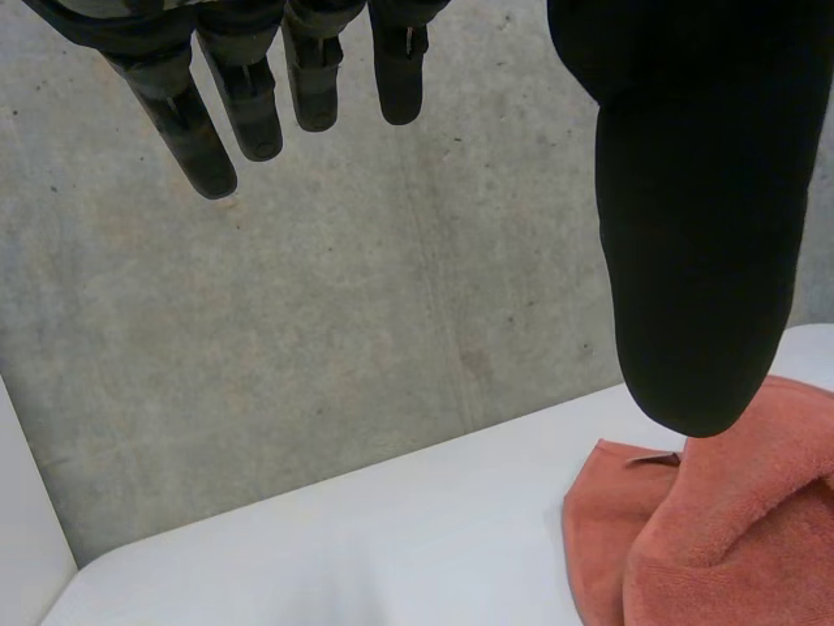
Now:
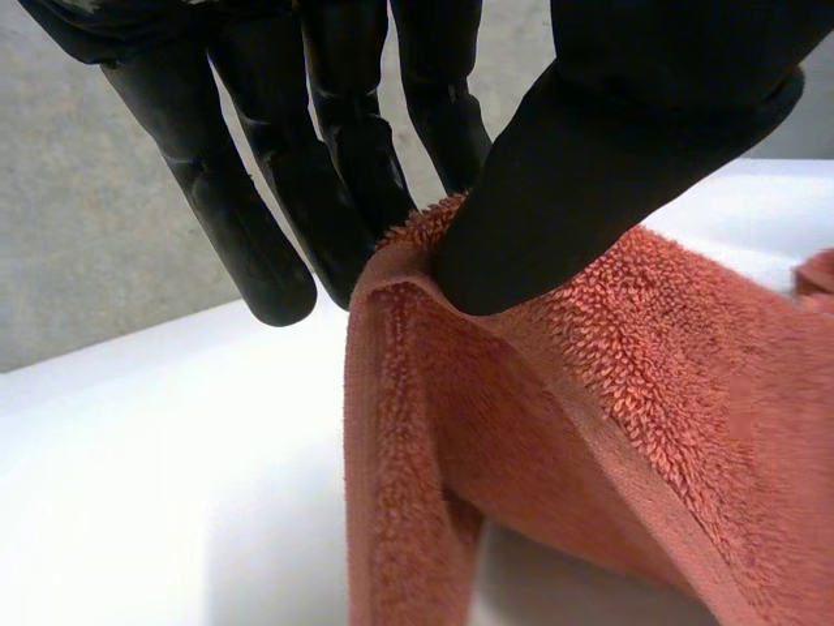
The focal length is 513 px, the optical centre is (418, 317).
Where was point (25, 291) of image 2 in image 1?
[176, 463]
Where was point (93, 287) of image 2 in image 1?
[230, 460]
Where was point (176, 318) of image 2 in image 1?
[297, 488]
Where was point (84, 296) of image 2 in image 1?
[222, 468]
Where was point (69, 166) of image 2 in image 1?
[223, 358]
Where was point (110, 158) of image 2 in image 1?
[255, 350]
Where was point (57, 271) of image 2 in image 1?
[204, 446]
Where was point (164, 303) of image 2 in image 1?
[288, 473]
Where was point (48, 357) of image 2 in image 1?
[188, 523]
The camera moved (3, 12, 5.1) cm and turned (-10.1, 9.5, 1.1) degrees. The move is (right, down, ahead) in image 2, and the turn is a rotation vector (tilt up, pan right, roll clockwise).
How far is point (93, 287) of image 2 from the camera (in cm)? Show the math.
In image 1: (230, 460)
Lens distortion: small
Corrected for the turn = (230, 460) rotated by (10.1, -9.5, -1.1) degrees = (137, 378)
Disparity in y = 378 − 287 = 91 px
Pixels from centre = 378 − 317 = 61 px
Depth = (focal length × move down − pixels from centre × move ahead) / disparity = (513 × 12 − 61 × 5.1) / 91 = (6156 − 311.1) / 91 = 5844.9 / 91 = 64.2 cm
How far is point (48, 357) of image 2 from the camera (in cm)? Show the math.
In image 1: (188, 523)
Lens distortion: small
Corrected for the turn = (188, 523) rotated by (10.1, -9.5, -1.1) degrees = (97, 443)
Disparity in y = 443 − 357 = 86 px
Pixels from centre = 443 − 317 = 126 px
Depth = (focal length × move down − pixels from centre × move ahead) / disparity = (513 × 12 − 126 × 5.1) / 86 = (6156 − 642.6) / 86 = 5513.4 / 86 = 64.1 cm
